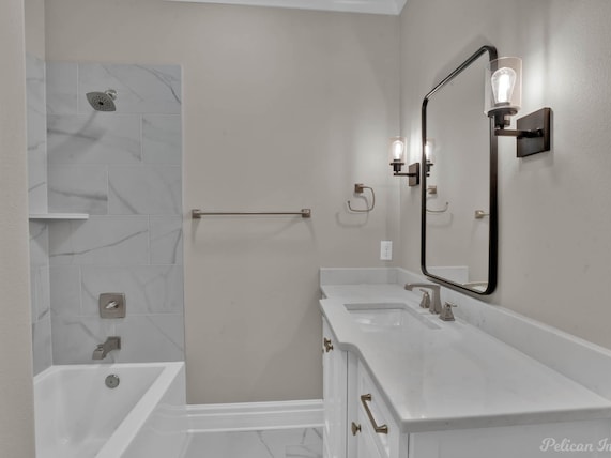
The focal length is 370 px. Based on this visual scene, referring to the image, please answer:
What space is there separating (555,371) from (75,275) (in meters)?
2.33

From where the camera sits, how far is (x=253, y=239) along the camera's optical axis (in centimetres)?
220

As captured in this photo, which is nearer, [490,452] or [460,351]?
[490,452]

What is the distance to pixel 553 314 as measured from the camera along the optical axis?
39.6 inches

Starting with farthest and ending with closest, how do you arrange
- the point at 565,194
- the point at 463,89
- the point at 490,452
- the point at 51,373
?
the point at 51,373
the point at 463,89
the point at 565,194
the point at 490,452

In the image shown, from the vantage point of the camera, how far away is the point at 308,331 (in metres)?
2.24

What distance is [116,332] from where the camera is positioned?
7.15ft

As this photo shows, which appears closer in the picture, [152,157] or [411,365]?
[411,365]

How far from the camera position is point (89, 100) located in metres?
1.94

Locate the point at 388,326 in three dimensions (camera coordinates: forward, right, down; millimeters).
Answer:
(1505, 347, 405)

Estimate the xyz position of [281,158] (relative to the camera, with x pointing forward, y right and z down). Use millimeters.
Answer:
(2205, -140, -421)

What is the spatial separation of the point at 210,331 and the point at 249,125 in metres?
1.25

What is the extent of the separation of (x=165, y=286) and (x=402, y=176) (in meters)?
1.51

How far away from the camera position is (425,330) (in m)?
1.33

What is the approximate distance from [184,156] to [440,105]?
4.66 feet

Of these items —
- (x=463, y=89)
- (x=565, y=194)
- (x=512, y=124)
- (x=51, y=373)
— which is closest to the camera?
(x=565, y=194)

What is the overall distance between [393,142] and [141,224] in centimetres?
152

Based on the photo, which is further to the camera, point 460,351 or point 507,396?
point 460,351

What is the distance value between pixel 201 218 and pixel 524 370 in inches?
69.3

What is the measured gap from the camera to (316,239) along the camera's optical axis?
88.2 inches

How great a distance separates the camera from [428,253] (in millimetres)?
1802

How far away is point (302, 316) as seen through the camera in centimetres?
224

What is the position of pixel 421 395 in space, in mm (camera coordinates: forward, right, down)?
(821, 262, 377)
